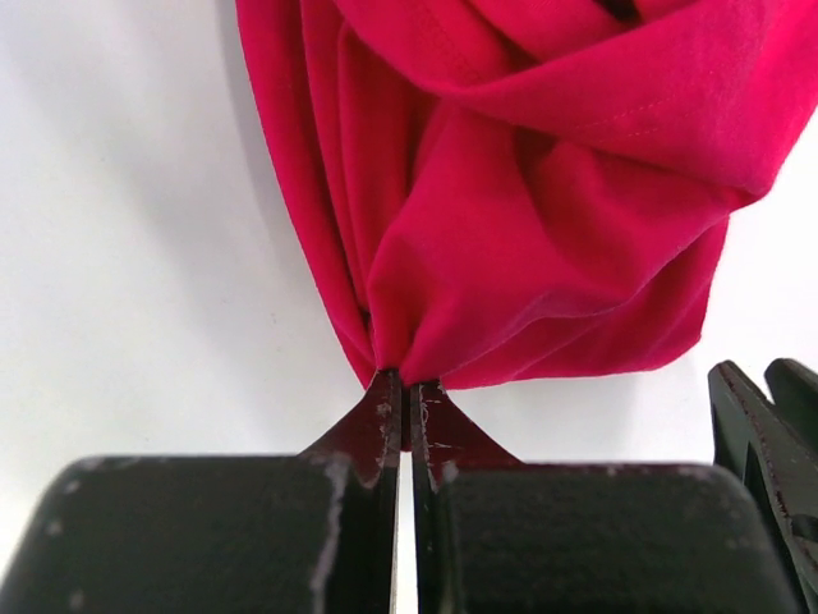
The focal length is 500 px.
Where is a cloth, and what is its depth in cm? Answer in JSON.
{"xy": [515, 175], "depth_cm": 12.5}
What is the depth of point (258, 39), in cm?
12.9
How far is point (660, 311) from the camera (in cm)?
17.0
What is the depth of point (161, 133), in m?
0.146
